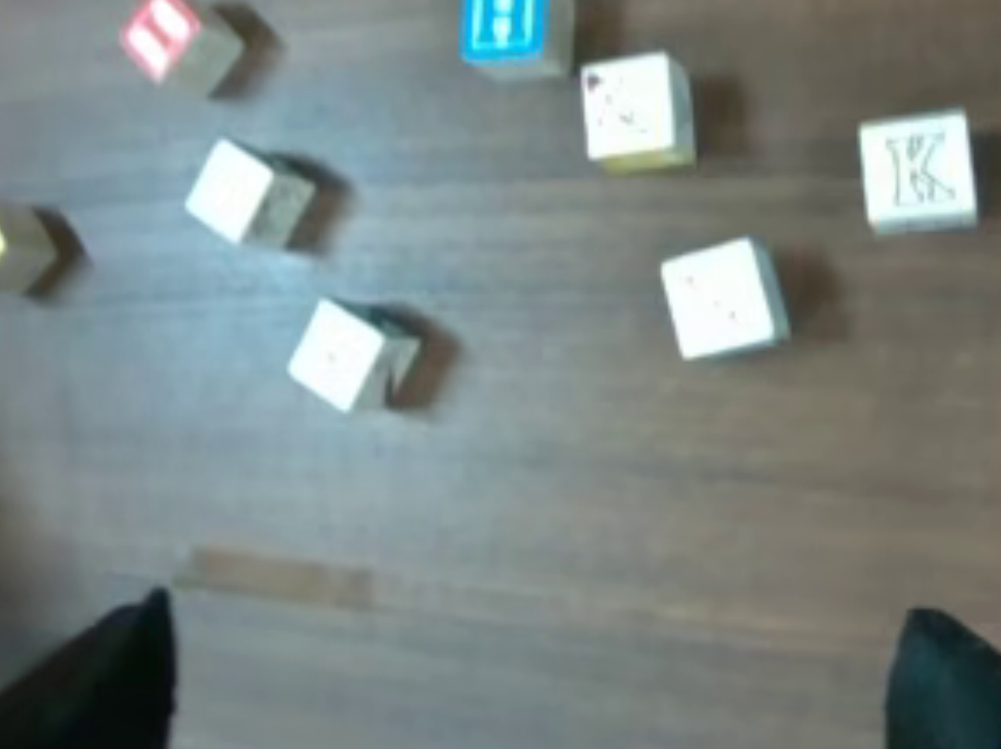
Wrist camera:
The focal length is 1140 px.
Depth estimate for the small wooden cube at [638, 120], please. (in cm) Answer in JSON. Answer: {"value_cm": 36}
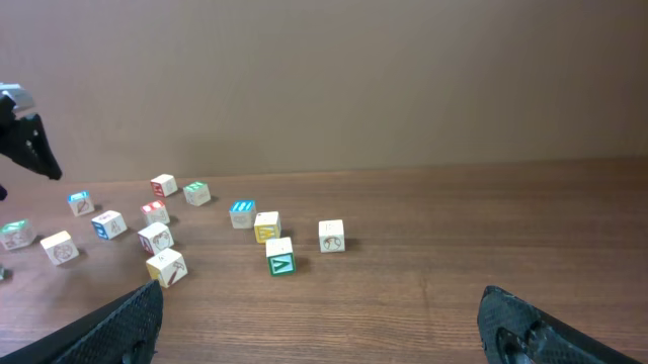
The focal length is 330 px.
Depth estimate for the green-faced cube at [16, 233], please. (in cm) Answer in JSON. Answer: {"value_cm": 48}
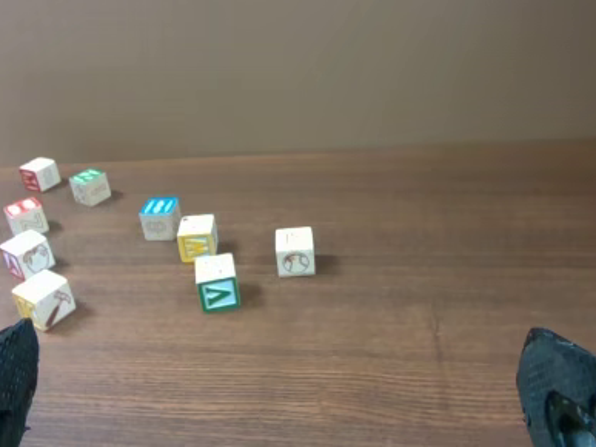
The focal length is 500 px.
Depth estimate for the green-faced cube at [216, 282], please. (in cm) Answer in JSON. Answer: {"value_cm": 37}
